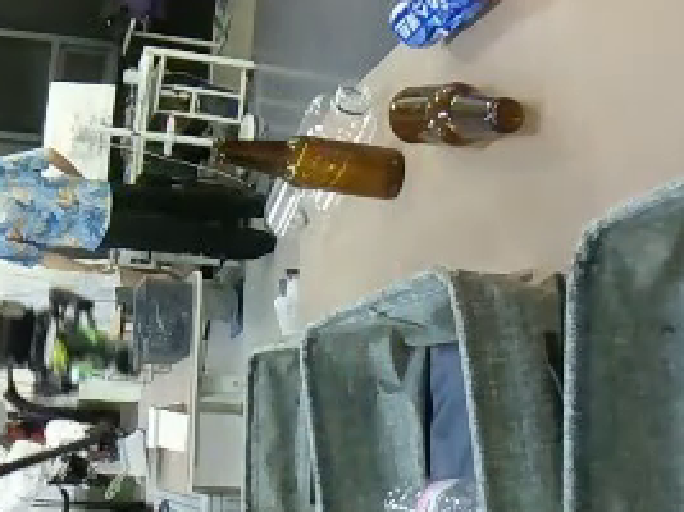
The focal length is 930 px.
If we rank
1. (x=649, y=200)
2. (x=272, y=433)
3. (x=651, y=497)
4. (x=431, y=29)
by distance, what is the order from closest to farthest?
(x=649, y=200)
(x=651, y=497)
(x=431, y=29)
(x=272, y=433)

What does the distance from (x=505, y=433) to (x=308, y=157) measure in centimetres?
45.0

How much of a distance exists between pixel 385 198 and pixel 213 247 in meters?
3.954

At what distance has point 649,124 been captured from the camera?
1.808ft

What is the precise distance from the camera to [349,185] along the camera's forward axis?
92.8 cm

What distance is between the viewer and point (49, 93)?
5.333 metres

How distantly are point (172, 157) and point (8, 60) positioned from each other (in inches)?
59.92

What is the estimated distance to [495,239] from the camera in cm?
73.4

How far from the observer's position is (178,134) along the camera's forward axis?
524.2cm

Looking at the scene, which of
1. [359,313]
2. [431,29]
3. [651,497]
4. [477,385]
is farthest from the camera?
[431,29]

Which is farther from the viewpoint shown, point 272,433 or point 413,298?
point 272,433

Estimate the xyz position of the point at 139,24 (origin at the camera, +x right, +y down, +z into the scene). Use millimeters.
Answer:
(-1317, -1527, 5807)

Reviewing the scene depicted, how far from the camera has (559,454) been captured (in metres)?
0.538

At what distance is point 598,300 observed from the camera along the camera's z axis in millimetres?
468

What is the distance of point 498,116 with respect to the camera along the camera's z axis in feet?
2.313

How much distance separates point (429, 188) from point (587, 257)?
0.416 m

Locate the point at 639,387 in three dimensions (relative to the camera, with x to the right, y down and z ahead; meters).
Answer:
(0.160, 0.069, 0.474)

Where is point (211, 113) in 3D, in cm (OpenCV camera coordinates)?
(-77.6, -85.2, 540.9)

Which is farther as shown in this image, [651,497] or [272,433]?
[272,433]

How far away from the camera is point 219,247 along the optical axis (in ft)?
15.881

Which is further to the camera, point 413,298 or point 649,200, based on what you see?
point 413,298

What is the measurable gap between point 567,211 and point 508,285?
0.345 feet

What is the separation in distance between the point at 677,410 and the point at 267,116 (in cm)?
479.8
